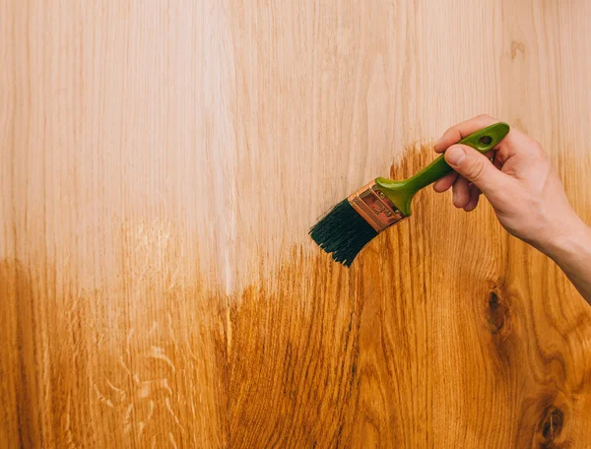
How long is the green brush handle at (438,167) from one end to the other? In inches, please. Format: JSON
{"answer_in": 5.1}
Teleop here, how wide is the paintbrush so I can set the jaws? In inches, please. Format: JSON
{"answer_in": 1.8}
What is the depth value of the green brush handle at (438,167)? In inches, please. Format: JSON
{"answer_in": 21.6}
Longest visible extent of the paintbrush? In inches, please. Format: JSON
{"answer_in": 8.3}
